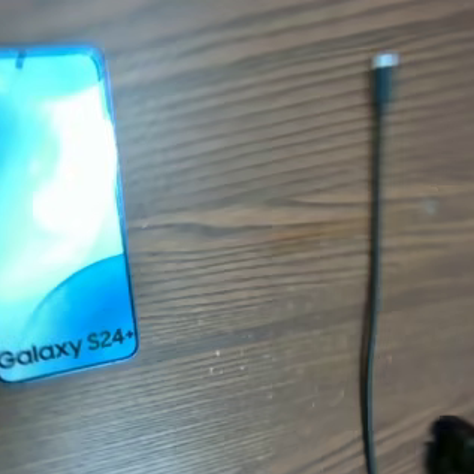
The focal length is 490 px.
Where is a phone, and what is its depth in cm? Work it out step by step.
Pixel: (21, 96)
Edge pixels: (16, 48), (69, 370)
Apparent span = sqrt((69 - 16)**2 + (370 - 48)**2) = 326 px
Real span ~ 16.0 cm
Depth = focal length * real span / apparent span = 490 * 16.0 / 326 = 24.0 cm
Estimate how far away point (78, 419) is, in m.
0.271
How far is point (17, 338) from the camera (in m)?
0.246
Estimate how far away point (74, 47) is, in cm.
23.8
